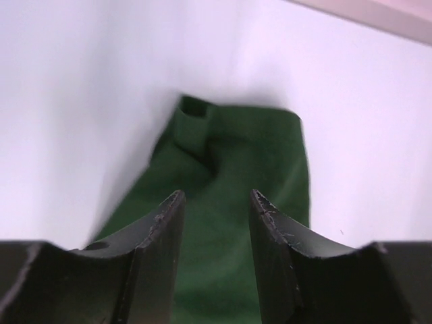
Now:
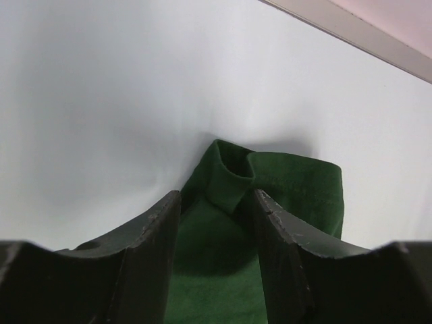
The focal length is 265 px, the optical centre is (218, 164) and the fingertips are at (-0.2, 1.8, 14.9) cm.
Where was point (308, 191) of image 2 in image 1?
[267, 136]
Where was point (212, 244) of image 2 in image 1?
[180, 178]
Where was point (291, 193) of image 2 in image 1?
[253, 138]
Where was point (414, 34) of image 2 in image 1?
out of view
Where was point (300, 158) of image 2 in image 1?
[259, 109]
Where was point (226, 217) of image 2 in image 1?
[191, 157]
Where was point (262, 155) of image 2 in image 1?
[225, 105]
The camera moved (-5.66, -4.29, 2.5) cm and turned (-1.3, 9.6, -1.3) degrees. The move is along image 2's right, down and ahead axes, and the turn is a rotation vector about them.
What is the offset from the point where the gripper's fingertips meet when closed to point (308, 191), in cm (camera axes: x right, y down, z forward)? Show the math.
Same point in image 1: (267, 136)
Lens distortion: small
Without the rotation = (267, 136) rotated by (1.3, -9.6, 1.3) degrees = (223, 131)
Shift in x = 223 - 308 = -85 px
Pixels from centre = 223 - 218 = 5 px
Depth = (focal length * move right - pixels from centre * move ahead) / shift = (265 * (-5.66) - 5 * 2.5) / (-85) = (-1499.9 - 12.5) / (-85) = -1512.4 / (-85) = 17.8 cm
Right of the camera = (x - centre x) * depth / focal length = (308 - 218) * 17.8 / 265 = 6.0 cm
Down from the camera = (y - centre y) * depth / focal length = (191 - 164) * 17.8 / 265 = 1.8 cm
From the fingertips = (right, down, depth) - fingertips = (6.0, 1.8, 17.8) - (-0.2, 1.8, 14.9) = (6.2, 0.0, 2.9) cm
Between the fingers? no
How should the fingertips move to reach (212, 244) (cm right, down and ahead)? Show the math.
Same point in image 1: (180, 178)
Lens distortion: small
Without the rotation = (180, 178) rotated by (1.3, -9.6, 1.3) degrees = (133, 171)
Shift in x = 133 - 212 = -79 px
Pixels from centre = 133 - 218 = -85 px
Depth = (focal length * move right - pixels from centre * move ahead) / shift = (265 * (-5.66) - (-85) * 2.5) / (-79) = (-1499.9 - (-212.5)) / (-79) = -1287.4 / (-79) = 16.3 cm
Right of the camera = (x - centre x) * depth / focal length = (212 - 218) * 16.3 / 265 = -0.4 cm
Down from the camera = (y - centre y) * depth / focal length = (244 - 164) * 16.3 / 265 = 4.9 cm
From the fingertips = (right, down, depth) - fingertips = (-0.4, 4.9, 16.3) - (-0.2, 1.8, 14.9) = (-0.2, 3.1, 1.4) cm
Between the fingers? no
